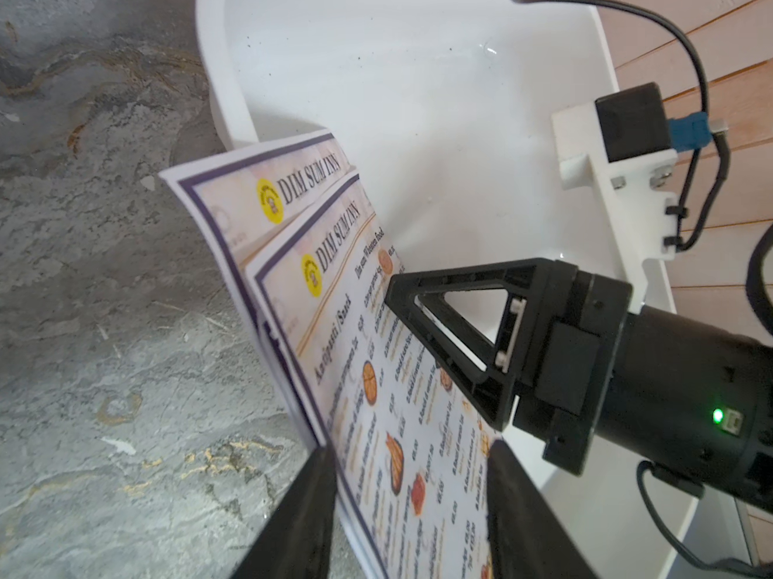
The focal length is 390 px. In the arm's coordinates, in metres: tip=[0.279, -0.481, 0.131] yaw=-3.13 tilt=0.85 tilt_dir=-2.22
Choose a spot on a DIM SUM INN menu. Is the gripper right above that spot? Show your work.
DIM SUM INN menu: pixel (278, 203)
Going straight down, the gripper lands at: (359, 431)
Gap right in the image ≈ -0.025 m
Gap up in the image ≈ 0.062 m
Image right, in the arm's axes = (cos(yaw), sin(yaw)) = (cos(-3.13), sin(-3.13)) = (-1.000, -0.012)
Image up, in the arm's axes = (-sin(yaw), cos(yaw)) = (0.012, -1.000)
Move = gap right × image right + gap up × image up = -0.025 × (-1.000, -0.012) + 0.062 × (0.012, -1.000) = (0.026, -0.062) m
Goal = tip + move = (0.279, -0.481) + (0.026, -0.062) = (0.305, -0.543) m
Length of the move = √(0.026² + (-0.062)²) = 0.067 m
Lined up (within 0.02 m)? 0.067 ≥ 0.02, so no
